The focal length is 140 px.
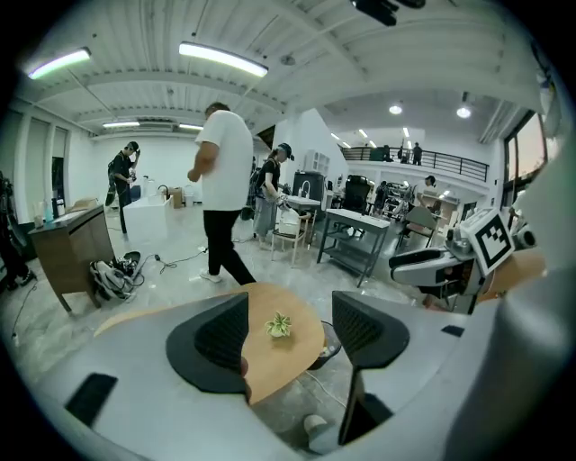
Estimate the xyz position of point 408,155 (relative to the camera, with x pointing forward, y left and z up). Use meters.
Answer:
(4.106, -4.821, 3.000)

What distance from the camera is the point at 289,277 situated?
1487 mm

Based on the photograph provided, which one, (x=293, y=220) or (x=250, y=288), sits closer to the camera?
(x=250, y=288)

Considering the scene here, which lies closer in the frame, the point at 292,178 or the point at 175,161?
the point at 292,178

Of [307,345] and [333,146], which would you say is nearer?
[307,345]

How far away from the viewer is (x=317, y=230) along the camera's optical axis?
2372 mm

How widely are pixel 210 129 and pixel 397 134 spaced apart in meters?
6.669

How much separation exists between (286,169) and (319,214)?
113.6cm

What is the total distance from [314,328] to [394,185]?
6479 millimetres

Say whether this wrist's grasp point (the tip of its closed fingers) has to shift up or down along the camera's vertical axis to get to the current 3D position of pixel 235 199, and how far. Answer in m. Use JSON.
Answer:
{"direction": "up", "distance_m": 0.238}

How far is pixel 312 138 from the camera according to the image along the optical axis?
3568mm

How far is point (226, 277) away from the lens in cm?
131.6

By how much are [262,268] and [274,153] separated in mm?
1469

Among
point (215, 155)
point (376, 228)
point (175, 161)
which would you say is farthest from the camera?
point (175, 161)

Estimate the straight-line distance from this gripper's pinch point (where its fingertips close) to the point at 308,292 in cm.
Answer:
134.9

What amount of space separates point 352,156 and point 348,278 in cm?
622.5

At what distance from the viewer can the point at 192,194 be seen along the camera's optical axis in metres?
4.220

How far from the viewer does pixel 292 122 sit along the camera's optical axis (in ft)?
7.605

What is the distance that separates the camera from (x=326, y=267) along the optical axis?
176.5 centimetres

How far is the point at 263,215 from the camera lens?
6.280 ft

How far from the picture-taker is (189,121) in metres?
2.808

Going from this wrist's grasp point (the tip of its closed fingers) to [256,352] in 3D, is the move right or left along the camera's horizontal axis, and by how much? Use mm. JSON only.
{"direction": "left", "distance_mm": 127}

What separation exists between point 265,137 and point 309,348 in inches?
198.39

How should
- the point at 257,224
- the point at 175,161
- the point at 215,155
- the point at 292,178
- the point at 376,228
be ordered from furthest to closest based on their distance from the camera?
the point at 175,161
the point at 292,178
the point at 257,224
the point at 376,228
the point at 215,155

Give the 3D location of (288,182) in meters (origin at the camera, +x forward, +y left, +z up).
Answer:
(2.686, 0.047, 0.942)

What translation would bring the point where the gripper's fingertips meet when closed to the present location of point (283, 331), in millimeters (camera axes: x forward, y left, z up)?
(308, 33, -321)

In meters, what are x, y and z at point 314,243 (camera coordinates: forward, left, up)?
(2.444, -0.436, -0.283)
